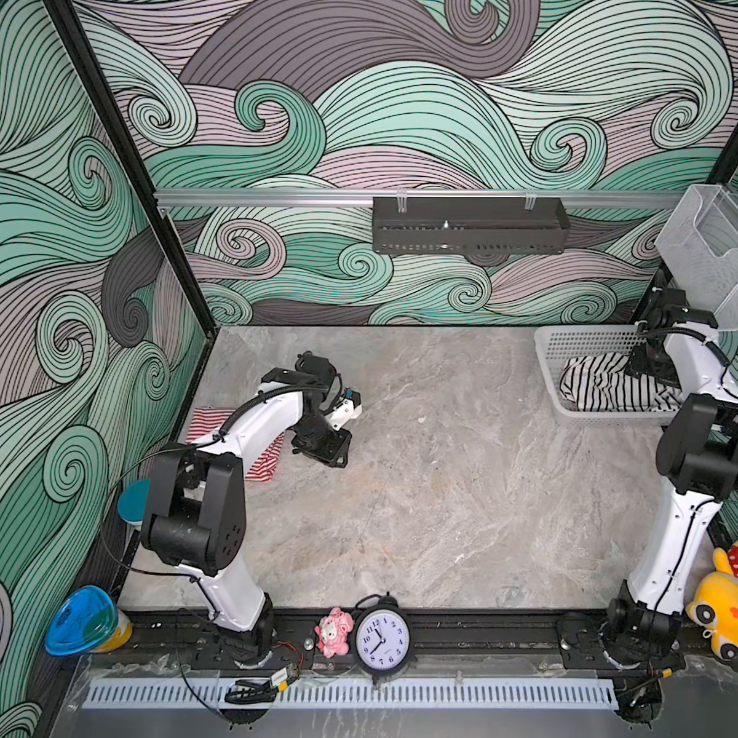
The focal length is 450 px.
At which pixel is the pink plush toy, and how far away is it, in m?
(334, 638), 0.722 m
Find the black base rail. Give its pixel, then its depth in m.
(489, 641), 0.760 m
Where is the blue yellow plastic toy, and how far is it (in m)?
(87, 619), 0.687 m
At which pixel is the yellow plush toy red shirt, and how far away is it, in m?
(731, 603), 0.724 m
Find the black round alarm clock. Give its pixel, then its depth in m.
(382, 630), 0.743 m
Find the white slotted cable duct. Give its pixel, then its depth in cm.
(184, 693), 70.7 cm
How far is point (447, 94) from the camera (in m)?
0.827
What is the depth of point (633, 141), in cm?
89.7
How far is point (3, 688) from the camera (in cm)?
63.0
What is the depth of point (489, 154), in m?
0.912
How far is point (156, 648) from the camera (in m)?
0.759
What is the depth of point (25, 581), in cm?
66.9
